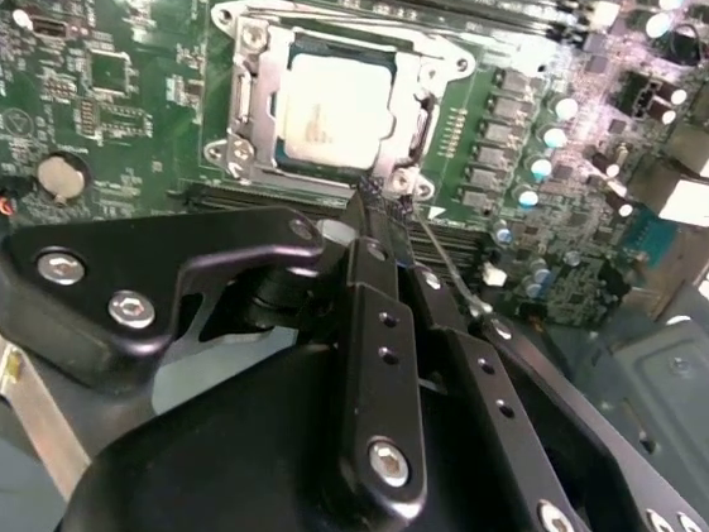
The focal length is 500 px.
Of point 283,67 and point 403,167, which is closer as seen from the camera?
point 283,67

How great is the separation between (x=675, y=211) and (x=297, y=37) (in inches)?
6.48

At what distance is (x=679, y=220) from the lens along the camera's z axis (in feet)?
0.676

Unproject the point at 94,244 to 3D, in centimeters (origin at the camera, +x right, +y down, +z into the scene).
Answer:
(-4.1, -0.3, 7.7)

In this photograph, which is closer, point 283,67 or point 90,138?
point 283,67

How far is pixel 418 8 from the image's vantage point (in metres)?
0.185

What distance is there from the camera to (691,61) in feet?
0.607

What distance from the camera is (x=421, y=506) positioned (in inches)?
2.42

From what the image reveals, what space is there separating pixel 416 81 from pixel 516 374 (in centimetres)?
13.2

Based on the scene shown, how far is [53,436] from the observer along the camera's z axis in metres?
0.066

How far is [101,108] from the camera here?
0.667 ft

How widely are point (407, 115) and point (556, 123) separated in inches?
2.52

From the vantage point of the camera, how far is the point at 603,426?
0.099m

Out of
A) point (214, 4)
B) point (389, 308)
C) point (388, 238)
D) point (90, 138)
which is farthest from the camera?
point (90, 138)

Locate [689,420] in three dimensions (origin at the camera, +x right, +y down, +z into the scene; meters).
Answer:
(0.120, 0.055, 0.185)

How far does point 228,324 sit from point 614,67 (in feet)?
0.610

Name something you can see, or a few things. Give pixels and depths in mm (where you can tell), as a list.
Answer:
- thin wire locking lever (449, 260)
- cpu cover (254, 89): 195 mm
- green circuit board (123, 89): 199 mm

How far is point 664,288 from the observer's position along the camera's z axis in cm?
23.2
